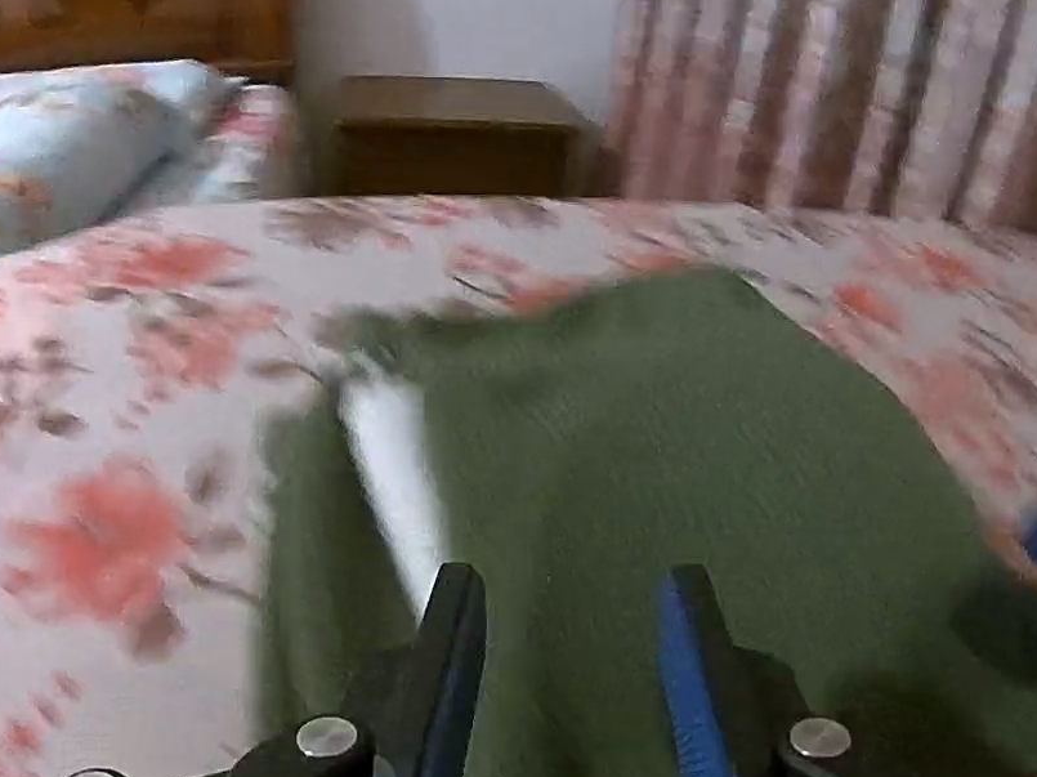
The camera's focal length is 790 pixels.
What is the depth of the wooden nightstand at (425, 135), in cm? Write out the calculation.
True span ≈ 46.2 cm
Opposite edges: (338, 135), (575, 136)
Apparent span = √((575 - 338)² + (136 - 135)²) = 237 px
Distance from the camera = focal length × true span / apparent span = 790 × 46.2 / 237 = 154.0 cm
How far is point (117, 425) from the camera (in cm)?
28.5
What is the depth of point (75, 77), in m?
0.97
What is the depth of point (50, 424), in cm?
27.8
